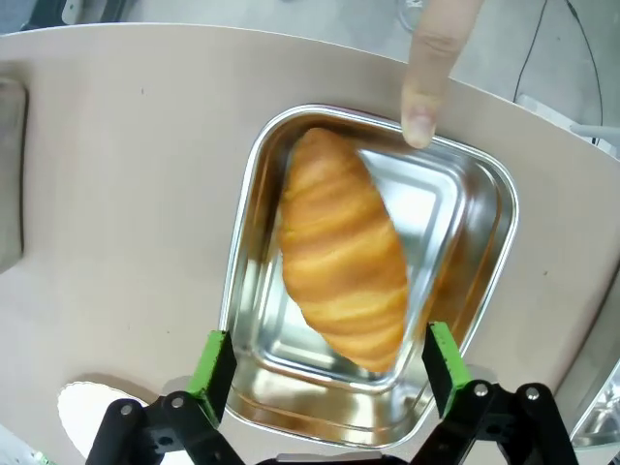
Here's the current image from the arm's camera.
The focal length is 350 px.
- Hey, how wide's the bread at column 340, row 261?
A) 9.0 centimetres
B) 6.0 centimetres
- B)
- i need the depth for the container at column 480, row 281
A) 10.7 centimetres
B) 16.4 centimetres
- B)
